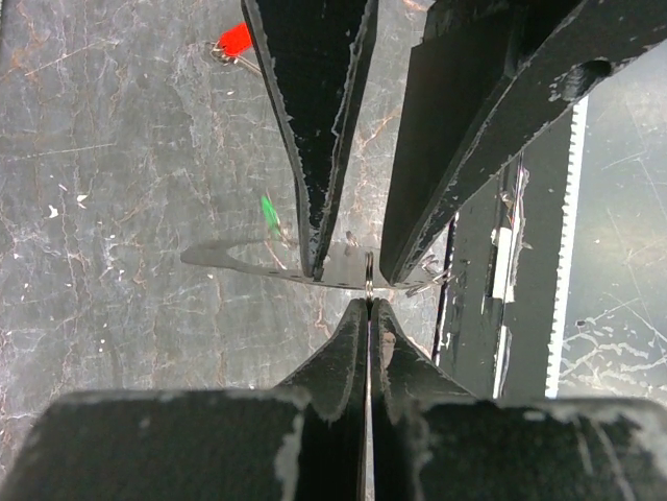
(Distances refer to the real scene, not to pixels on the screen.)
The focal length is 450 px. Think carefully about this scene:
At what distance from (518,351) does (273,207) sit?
10.69 inches

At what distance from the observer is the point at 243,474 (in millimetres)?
31

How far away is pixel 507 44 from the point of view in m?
0.073

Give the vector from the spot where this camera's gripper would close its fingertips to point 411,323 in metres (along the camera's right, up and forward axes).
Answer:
(0.062, -0.049, 0.273)

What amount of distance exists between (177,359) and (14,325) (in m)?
0.134

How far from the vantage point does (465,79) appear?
0.290ft

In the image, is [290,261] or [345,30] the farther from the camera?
[290,261]

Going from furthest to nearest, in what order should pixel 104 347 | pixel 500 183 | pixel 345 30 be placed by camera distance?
pixel 500 183 > pixel 104 347 > pixel 345 30

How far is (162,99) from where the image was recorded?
0.419 meters

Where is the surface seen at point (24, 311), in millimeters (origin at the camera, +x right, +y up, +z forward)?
(-256, -51, 397)

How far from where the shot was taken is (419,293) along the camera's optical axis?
1.392 ft

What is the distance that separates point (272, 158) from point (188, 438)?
1.326 ft

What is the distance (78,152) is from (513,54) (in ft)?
1.388

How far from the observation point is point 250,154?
16.57 inches

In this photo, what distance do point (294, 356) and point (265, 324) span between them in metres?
0.039

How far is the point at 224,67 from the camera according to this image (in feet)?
1.395

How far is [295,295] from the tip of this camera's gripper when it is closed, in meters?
0.271

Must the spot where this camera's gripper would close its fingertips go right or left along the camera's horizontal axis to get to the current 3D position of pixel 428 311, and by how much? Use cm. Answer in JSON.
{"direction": "right", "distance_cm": 7.9}

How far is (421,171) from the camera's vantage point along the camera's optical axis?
0.365 ft

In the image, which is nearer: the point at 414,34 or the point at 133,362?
the point at 133,362

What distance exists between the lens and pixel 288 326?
0.413m

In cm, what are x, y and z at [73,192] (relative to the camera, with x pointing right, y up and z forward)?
(-22.2, 5.0, 40.7)

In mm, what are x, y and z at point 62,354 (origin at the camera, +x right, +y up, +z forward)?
(-226, -87, 397)

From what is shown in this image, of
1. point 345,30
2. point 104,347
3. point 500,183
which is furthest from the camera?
point 500,183

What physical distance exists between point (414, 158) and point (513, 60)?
4.5 centimetres

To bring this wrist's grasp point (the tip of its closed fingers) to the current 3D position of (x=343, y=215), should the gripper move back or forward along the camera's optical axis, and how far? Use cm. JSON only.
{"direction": "forward", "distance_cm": 27.5}
